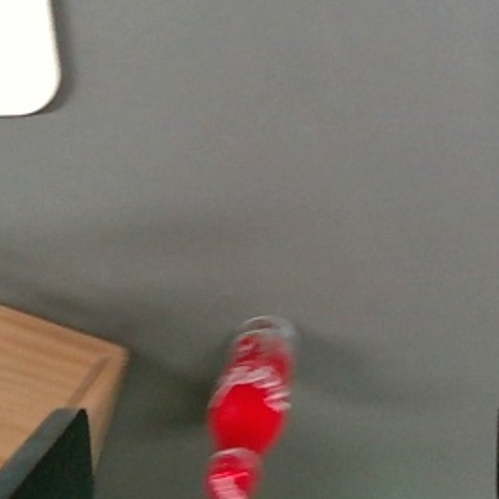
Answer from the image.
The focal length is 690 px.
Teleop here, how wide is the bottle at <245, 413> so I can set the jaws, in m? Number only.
0.055
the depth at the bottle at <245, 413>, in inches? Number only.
18.6
